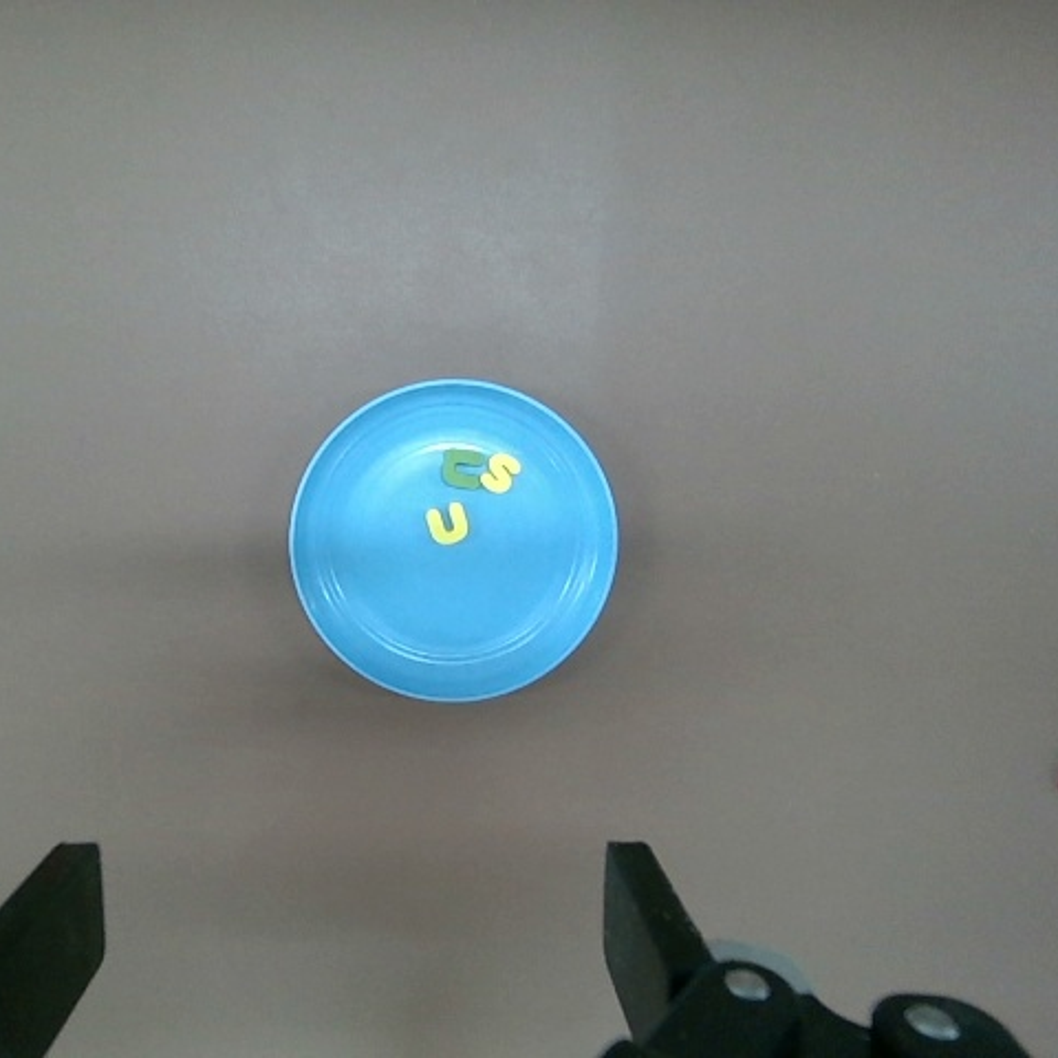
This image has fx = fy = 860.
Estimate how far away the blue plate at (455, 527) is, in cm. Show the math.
True size ≈ 19.5 cm
Edges: (339, 655), (567, 427)
Size in the image = sqrt((567 - 339)^2 + (655 - 427)^2) = 322 px
Depth = focal length * true size / size in the image = 860 * 19.5 / 322 = 52.1 cm
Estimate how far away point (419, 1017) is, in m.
0.594
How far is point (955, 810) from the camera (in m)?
0.568
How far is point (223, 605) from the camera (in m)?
0.542
